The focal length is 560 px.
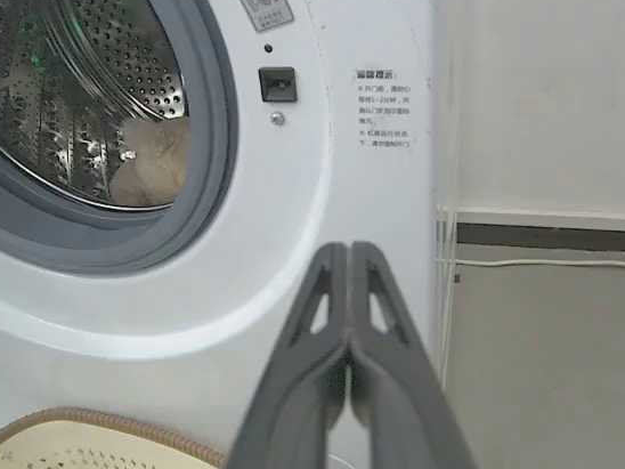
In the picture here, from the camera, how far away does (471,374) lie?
0.749 m

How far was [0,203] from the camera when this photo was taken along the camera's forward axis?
51.8 centimetres

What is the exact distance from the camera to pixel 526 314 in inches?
32.62

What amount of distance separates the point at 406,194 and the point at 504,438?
17.89 inches

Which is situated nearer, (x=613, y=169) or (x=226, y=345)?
(x=226, y=345)

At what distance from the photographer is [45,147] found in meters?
0.579

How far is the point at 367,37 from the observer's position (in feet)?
0.967

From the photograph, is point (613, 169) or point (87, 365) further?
point (613, 169)

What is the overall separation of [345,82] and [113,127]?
39.4 cm

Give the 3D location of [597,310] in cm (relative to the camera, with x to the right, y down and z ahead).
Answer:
(42.0, 11.3, 81.2)

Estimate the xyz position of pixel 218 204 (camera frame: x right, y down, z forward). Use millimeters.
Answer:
(-70, -22, 417)

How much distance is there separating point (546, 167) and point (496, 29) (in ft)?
0.758

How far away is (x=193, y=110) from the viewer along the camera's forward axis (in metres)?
0.366

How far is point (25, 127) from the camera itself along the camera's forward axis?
57.0cm

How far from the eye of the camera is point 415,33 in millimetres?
287

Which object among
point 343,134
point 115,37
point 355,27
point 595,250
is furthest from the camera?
point 595,250

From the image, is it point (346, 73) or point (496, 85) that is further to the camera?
point (496, 85)

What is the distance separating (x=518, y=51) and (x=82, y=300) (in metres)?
0.658

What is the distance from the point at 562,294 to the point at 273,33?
697 mm

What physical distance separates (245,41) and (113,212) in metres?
0.280

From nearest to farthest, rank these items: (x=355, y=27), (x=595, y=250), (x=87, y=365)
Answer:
(x=355, y=27) < (x=87, y=365) < (x=595, y=250)

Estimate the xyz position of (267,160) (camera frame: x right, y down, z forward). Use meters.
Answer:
(-0.031, -0.050, 0.378)

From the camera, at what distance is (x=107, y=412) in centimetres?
57.4
